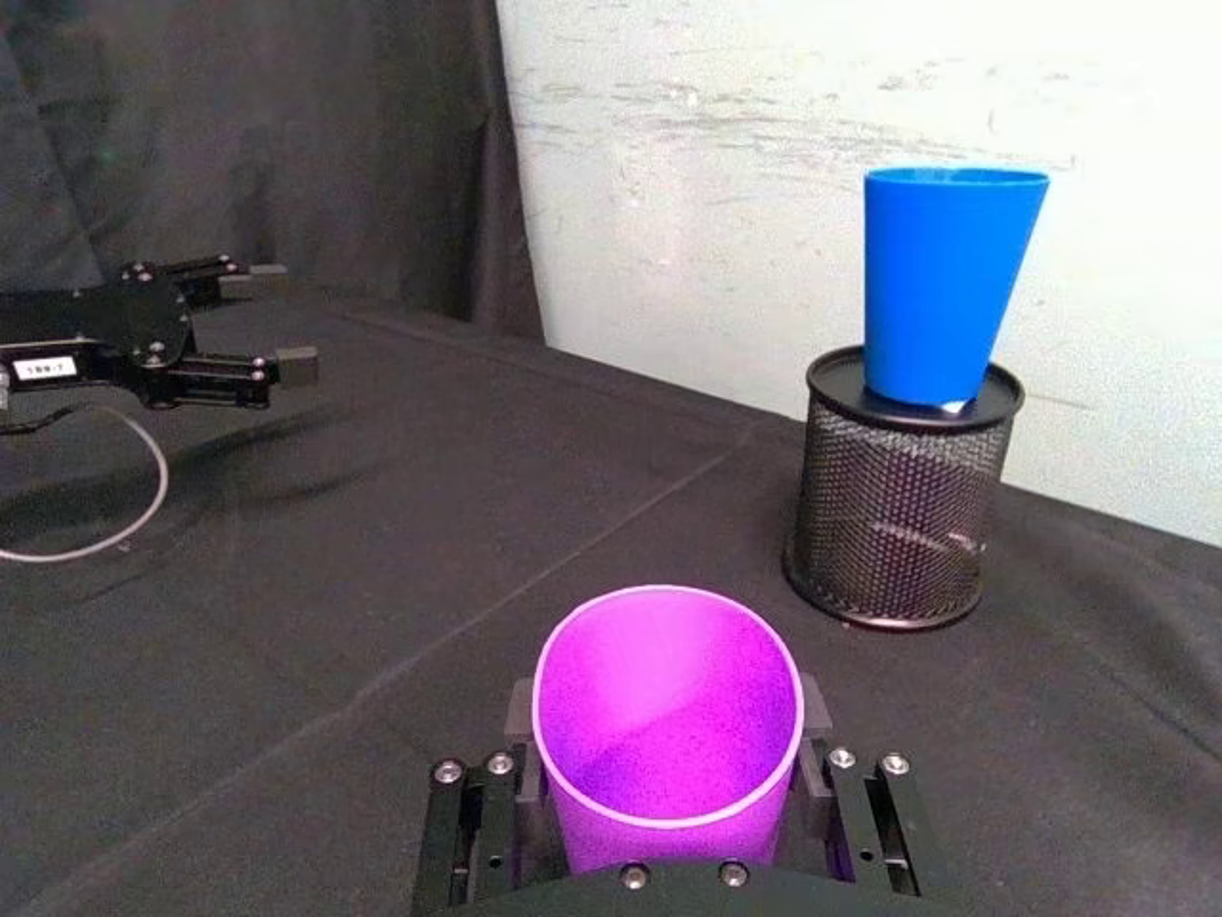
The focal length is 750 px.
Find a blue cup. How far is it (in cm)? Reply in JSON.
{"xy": [948, 230], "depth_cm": 25.4}
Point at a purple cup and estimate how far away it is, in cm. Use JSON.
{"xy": [669, 688], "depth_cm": 17.2}
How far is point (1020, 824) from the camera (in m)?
0.235
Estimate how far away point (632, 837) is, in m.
0.127
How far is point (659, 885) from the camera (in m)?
0.104
